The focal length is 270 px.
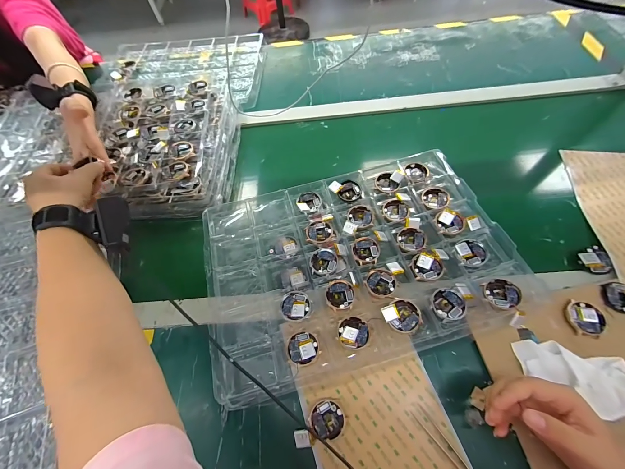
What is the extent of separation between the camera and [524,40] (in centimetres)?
68.4

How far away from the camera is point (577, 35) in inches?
26.89

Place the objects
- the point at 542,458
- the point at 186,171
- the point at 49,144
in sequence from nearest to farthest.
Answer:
the point at 542,458
the point at 186,171
the point at 49,144

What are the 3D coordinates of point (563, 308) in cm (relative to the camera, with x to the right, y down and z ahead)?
(34.2, 10.1, 36.2)

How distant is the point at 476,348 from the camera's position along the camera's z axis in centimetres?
36.0

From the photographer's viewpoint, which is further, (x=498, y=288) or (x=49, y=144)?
(x=49, y=144)

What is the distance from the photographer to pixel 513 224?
491 millimetres

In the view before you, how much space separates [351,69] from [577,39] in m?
0.580

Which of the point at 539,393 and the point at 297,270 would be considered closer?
the point at 539,393

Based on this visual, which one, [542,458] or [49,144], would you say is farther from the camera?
[49,144]

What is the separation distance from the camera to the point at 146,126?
0.527 meters

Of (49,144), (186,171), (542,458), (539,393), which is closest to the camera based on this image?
(539,393)

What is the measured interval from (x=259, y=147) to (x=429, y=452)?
0.629 meters

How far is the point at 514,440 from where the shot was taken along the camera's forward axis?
0.313m

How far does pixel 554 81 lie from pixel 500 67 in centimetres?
11.6

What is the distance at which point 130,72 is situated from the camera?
0.739 metres

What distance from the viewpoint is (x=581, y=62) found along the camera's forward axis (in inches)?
24.68

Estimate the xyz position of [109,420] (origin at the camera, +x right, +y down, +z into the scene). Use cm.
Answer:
(-15.7, 14.4, 20.6)

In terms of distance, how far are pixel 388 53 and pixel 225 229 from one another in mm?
634

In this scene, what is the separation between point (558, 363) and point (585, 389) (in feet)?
0.116

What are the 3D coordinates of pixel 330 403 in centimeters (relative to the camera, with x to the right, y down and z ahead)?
(2.4, 21.7, 34.2)

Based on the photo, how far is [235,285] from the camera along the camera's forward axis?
1.414 ft

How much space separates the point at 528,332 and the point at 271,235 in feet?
1.309
